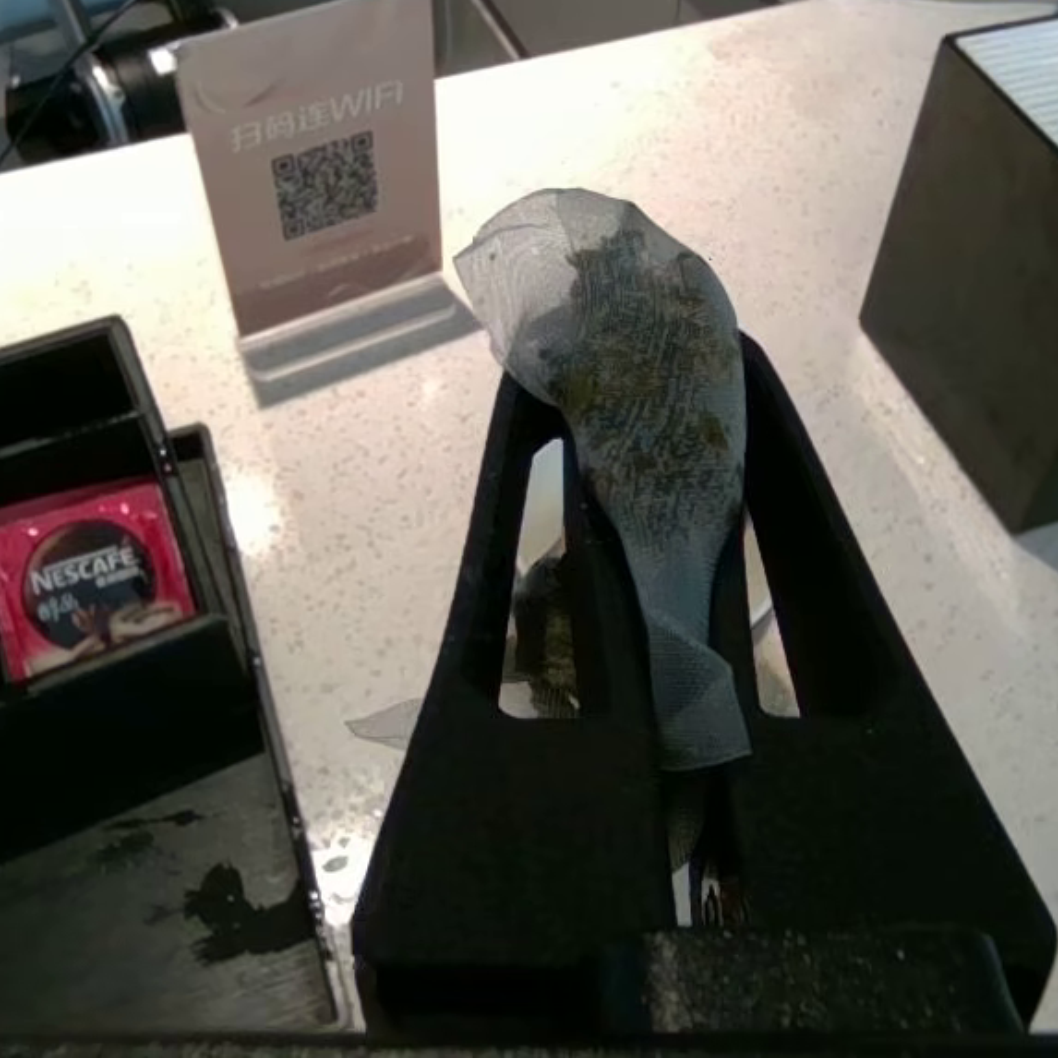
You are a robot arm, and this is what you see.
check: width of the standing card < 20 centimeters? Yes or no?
yes
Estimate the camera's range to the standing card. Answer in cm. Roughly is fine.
50 centimeters
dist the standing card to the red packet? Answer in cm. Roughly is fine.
20 centimeters
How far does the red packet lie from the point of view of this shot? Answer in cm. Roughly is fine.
41 centimeters
